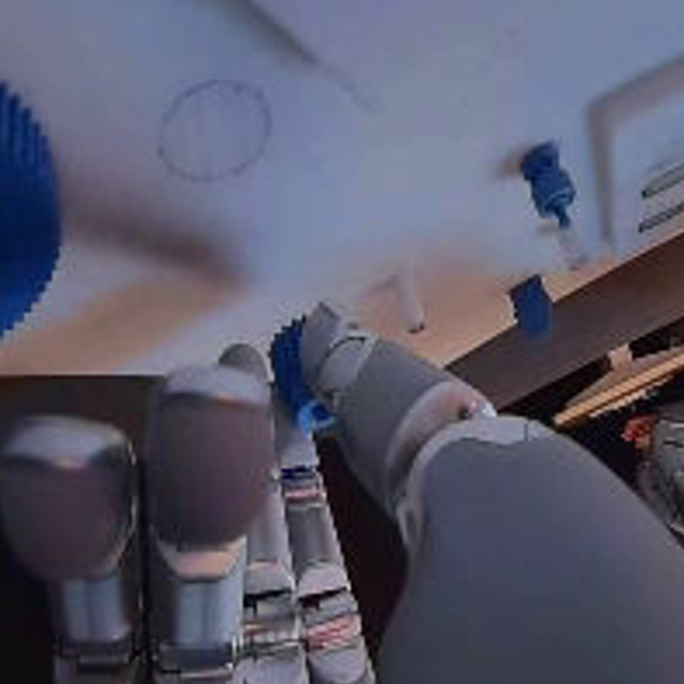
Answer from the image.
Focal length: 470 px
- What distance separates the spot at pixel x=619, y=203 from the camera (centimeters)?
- I'd say 17.1 centimeters.
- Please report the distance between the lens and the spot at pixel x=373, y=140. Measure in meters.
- It's 0.117 meters away.
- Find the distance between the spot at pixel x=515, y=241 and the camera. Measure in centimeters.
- 19.3 centimeters from the camera.
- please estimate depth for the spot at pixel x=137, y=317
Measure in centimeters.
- It's roughly 13.7 centimeters from the lens.
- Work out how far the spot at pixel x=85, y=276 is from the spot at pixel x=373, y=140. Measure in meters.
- Around 0.075 meters.
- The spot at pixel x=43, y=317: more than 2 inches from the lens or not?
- Yes.
